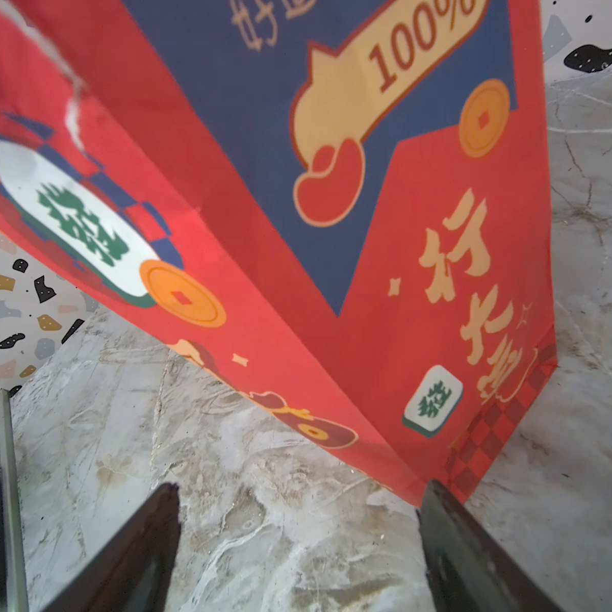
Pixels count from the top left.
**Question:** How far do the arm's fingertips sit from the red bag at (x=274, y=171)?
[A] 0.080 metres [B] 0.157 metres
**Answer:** [A] 0.080 metres

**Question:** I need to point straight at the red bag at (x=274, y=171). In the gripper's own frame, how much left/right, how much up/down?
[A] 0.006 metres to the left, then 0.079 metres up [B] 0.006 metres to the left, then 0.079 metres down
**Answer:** [A] 0.006 metres to the left, then 0.079 metres up

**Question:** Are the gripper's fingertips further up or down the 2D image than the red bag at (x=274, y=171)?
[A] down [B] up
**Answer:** [A] down

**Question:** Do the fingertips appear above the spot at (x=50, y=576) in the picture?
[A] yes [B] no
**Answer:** [A] yes

